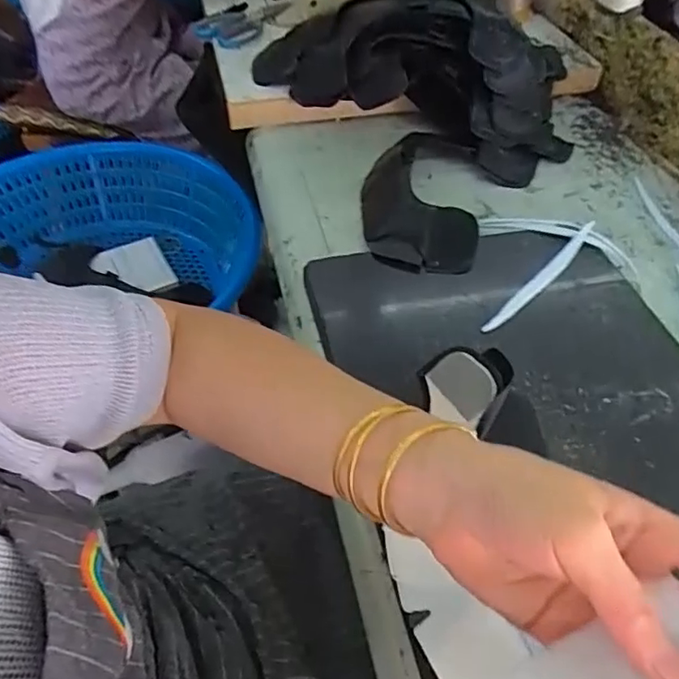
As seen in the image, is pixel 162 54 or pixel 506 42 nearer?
pixel 506 42

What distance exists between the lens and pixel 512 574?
0.238 meters

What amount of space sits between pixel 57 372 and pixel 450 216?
40.9cm

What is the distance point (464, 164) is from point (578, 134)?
0.651 feet

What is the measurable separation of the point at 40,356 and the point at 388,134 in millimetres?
663

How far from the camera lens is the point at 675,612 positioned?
0.710 feet

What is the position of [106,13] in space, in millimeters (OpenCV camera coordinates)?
(-459, -643, 1143)

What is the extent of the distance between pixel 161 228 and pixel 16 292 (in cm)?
87.8

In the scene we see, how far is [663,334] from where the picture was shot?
0.515 metres

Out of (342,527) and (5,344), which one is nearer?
(5,344)

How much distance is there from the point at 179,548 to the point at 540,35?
958 mm

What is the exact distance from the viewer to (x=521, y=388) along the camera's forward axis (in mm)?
470

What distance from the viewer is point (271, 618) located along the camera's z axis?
17.79 inches

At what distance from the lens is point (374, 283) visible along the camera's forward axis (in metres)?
0.582

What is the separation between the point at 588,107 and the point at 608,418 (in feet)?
1.997

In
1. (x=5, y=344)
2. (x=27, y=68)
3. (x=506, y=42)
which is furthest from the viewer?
(x=27, y=68)

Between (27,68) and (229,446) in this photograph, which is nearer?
(229,446)

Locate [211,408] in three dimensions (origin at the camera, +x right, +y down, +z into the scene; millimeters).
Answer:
(-75, 40, 339)

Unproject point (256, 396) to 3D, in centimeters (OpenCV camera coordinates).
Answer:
(-4.7, 3.2, 32.6)

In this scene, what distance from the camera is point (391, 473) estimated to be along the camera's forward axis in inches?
10.21

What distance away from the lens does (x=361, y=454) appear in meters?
0.273

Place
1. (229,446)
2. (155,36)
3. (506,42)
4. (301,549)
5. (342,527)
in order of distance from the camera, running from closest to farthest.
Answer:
(229,446) < (342,527) < (301,549) < (506,42) < (155,36)

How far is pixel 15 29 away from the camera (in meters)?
1.853
